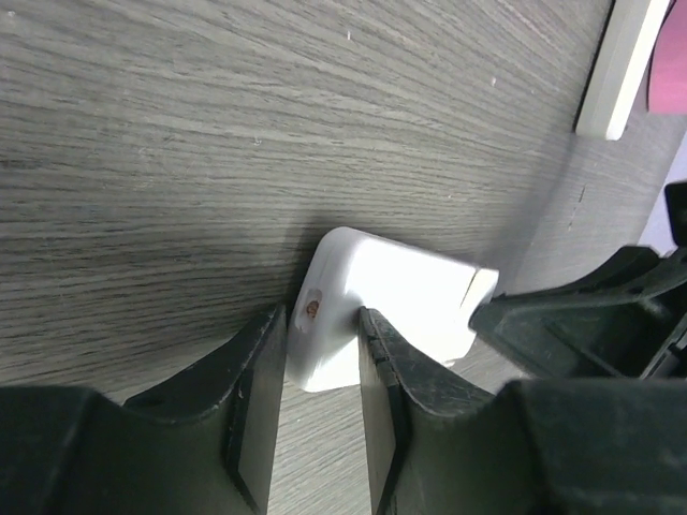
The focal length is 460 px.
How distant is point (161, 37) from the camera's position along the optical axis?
0.311 ft

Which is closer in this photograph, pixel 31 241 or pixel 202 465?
pixel 202 465

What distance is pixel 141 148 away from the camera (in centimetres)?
10.0

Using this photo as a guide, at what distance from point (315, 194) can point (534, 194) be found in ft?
0.637

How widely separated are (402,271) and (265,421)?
0.083m

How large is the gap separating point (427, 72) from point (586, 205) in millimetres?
283

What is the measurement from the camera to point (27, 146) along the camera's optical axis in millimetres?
84

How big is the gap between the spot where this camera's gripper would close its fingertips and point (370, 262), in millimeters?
25

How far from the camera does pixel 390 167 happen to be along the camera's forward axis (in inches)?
6.68

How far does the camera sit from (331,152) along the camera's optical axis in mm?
144

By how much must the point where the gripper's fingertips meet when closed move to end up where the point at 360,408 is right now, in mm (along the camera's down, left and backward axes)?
(53, -17, -72)

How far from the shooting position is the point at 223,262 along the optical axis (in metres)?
0.128

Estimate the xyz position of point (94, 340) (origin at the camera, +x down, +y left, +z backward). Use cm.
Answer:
(2.0, 5.9, -10.8)

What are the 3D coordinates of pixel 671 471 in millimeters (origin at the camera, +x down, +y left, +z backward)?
(14, -22, -31)

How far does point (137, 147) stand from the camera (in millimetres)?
99

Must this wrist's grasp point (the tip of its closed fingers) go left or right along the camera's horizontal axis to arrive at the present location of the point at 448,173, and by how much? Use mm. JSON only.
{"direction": "right", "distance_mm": 54}

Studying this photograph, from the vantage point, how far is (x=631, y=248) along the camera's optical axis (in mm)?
283

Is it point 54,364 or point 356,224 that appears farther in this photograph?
point 356,224

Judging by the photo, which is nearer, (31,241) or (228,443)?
(228,443)

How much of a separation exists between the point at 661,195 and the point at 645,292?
535 millimetres

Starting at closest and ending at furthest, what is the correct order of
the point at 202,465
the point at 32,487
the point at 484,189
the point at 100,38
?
the point at 32,487 < the point at 202,465 < the point at 100,38 < the point at 484,189

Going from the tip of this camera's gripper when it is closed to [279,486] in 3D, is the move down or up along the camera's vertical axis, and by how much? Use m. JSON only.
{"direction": "down", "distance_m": 0.078}

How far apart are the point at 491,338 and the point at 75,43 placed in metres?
0.216

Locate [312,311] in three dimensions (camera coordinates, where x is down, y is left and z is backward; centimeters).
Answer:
(1.8, 1.0, -15.0)

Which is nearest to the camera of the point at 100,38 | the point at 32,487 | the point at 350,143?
the point at 32,487

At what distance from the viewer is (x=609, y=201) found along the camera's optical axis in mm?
444
